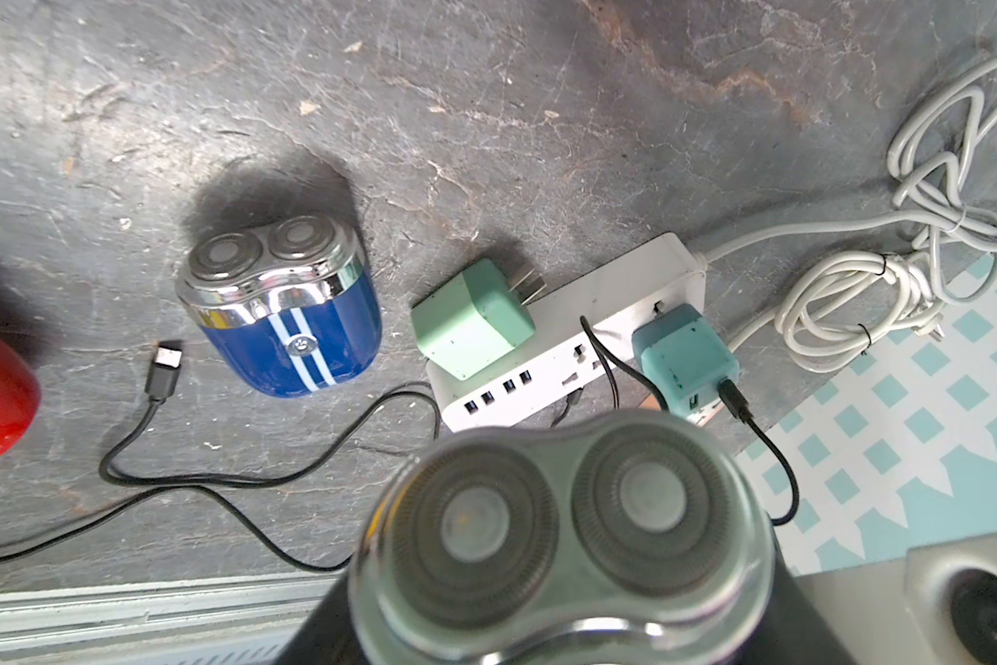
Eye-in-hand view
<question>Which one is closer to the lens, the light green USB charger block @ (473, 324) or the white power strip, in this image?
A. the white power strip
B. the light green USB charger block</question>
<answer>B</answer>
<question>How about the plugged-in teal adapter @ (684, 357), does it exceed 0.02 metres across?
A. Yes
B. No</question>
<answer>A</answer>
<question>Can you tell how far the plugged-in teal adapter @ (684, 357) is from the camera?
A. 0.147 metres
B. 0.459 metres
C. 0.259 metres</question>
<answer>C</answer>
<question>how wide the light green USB charger block @ (473, 324) is?
A. 0.100 metres
B. 0.047 metres</question>
<answer>B</answer>
